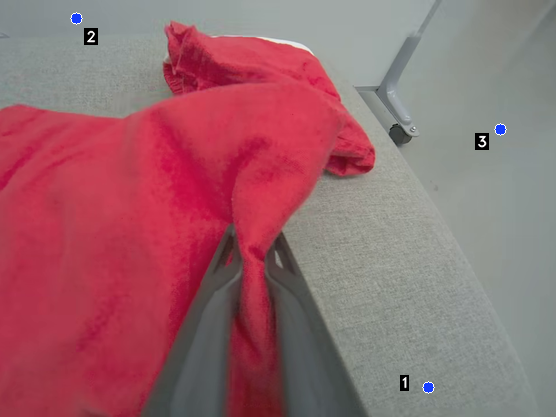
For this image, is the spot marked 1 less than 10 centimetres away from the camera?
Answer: nope
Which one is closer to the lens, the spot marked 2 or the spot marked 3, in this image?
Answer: the spot marked 2
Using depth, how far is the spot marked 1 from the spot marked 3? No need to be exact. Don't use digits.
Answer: one hundred thirty centimetres
